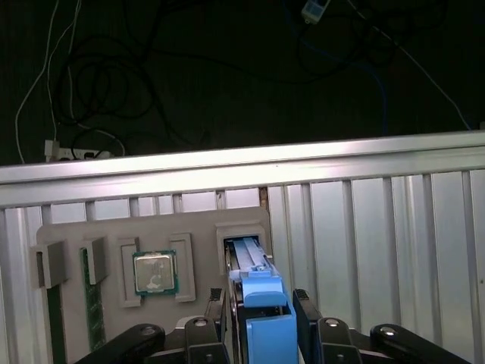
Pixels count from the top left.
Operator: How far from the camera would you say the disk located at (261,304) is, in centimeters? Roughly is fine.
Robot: around 13 centimeters
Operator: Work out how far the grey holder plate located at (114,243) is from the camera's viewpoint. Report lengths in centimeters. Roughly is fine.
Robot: around 26 centimeters
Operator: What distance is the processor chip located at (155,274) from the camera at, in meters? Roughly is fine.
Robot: around 0.25 meters
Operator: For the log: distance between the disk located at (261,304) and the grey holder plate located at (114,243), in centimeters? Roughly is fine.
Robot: around 18 centimeters
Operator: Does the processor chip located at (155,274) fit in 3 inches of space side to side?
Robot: yep
